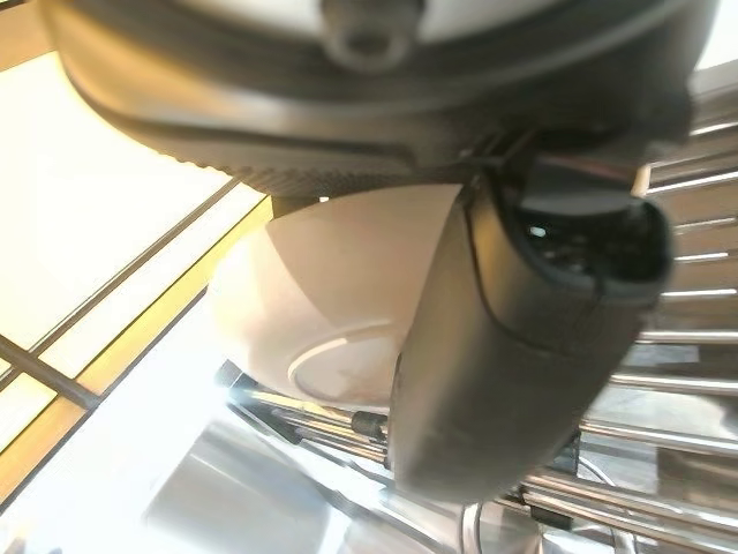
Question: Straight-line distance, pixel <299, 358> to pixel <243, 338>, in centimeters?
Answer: 1.9cm.

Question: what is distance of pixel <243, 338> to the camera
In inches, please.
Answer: 4.4in.

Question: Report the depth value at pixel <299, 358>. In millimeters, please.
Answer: 109mm.

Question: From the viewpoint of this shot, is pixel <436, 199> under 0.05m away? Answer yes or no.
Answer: No.

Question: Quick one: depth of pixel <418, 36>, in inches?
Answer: 1.5in.

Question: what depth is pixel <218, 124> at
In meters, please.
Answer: 0.059m.

